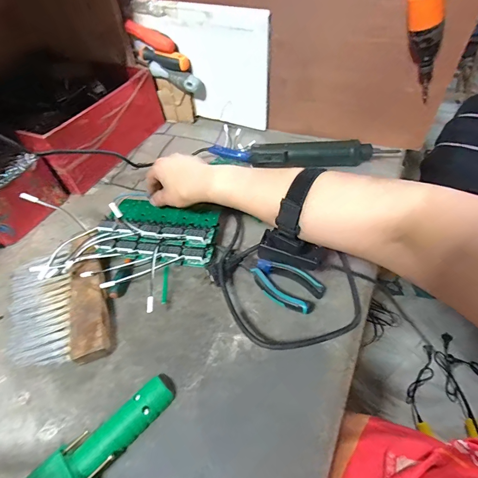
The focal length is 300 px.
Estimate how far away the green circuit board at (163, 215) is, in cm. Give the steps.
Opposite edges: (119, 209), (219, 218)
Actual size across the line of sight ≈ 14.6 cm
Apparent size = sqrt((219 - 119)^2 + (218 - 209)^2) = 100 px
Distance = focal length * actual size / apparent size = 300 * 14.6 / 100 = 43.8 cm
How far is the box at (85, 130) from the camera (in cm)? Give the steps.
Opposite edges: (19, 142), (148, 71)
Actual size across the line of sight ≈ 28.3 cm
Apparent size = sqrt((148 - 19)^2 + (142 - 71)^2) = 147 px
Distance = focal length * actual size / apparent size = 300 * 28.3 / 147 = 57.8 cm
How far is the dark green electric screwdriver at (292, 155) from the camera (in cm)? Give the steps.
Opposite edges: (209, 152), (400, 152)
Actual size across the line of sight ≈ 32.7 cm
Apparent size = 400 - 209 = 191 px
Distance = focal length * actual size / apparent size = 300 * 32.7 / 191 = 51.4 cm
